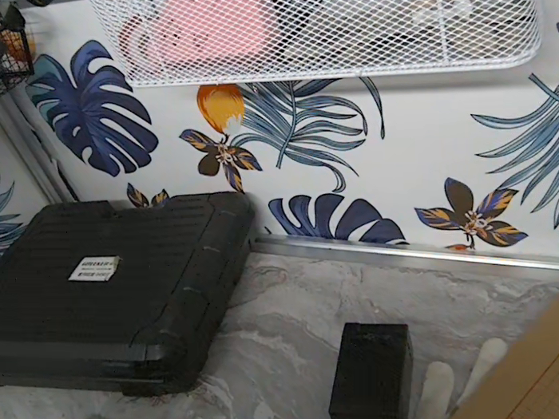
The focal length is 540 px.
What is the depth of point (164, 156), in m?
0.82
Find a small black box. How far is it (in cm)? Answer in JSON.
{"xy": [371, 387], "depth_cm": 52.5}
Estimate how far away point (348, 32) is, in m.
0.42
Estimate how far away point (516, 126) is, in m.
0.58
